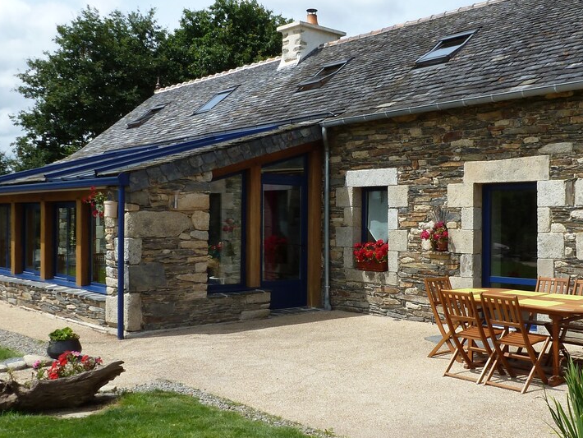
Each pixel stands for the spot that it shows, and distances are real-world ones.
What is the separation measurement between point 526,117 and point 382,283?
330cm

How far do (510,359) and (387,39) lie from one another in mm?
8544

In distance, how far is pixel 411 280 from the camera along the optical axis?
987 cm

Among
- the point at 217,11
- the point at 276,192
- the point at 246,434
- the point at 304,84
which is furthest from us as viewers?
the point at 217,11

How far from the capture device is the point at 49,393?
18.3 feet

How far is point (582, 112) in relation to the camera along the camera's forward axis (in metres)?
7.89

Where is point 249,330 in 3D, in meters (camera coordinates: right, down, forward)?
(-0.54, 1.45, 9.16)

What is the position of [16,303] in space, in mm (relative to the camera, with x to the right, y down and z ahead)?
(-4749, 1471, 12693)

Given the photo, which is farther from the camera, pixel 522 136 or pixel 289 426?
pixel 522 136

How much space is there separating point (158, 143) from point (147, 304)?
662 cm

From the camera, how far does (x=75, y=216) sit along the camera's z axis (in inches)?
460

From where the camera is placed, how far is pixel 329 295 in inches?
434

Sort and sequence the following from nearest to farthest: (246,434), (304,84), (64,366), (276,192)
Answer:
(246,434), (64,366), (276,192), (304,84)

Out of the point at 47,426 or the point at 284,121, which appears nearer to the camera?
the point at 47,426

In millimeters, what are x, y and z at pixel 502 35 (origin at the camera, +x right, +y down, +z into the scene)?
(3323, -2887, 10625)

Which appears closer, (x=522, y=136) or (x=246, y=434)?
(x=246, y=434)

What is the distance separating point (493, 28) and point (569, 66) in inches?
126

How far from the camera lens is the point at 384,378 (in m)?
6.42

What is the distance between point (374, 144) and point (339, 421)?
589 cm

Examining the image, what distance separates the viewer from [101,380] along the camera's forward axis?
577cm

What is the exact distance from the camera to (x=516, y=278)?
882 centimetres

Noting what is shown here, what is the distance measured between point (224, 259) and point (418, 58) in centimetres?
480

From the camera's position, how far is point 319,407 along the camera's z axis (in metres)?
5.55
